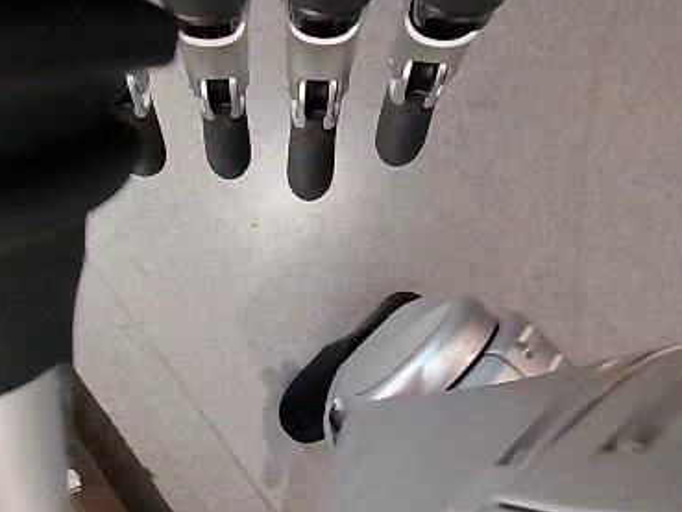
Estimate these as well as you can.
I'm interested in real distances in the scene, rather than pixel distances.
(1) Straight-line distance, pixel (309, 254) to pixel (438, 235)?
Solution: 13.7 centimeters.
(2) Pixel (52, 424) is how far from pixel (418, 195)?
Solution: 58.2 centimeters.
(3) What's the as-the-crow-flies distance from pixel (130, 6) to pixel (254, 398)?
Solution: 61.5 centimeters.
(4) How much distance separates the camera from pixel (438, 235)?
Solution: 65.4 centimeters.
(5) Given 15 centimeters, is pixel (52, 424) nearer the camera than that? Return a boolean.
Solution: True
